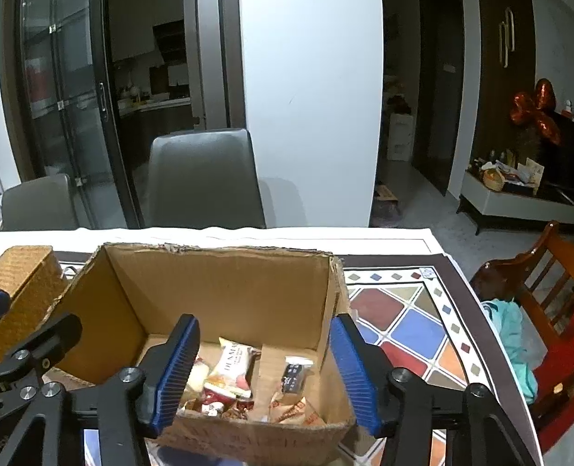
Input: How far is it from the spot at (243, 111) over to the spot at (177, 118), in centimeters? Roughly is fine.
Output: Somewhere around 226 centimeters.
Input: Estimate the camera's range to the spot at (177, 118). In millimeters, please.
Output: The spot at (177, 118) sits about 2955 millimeters away.
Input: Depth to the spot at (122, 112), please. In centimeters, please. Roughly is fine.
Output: I'd estimate 272 centimeters.
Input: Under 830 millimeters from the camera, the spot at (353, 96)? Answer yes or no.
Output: no
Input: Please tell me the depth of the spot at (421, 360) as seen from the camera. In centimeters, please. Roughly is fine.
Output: It's about 30 centimeters away.
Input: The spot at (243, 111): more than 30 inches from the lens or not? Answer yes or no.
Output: yes
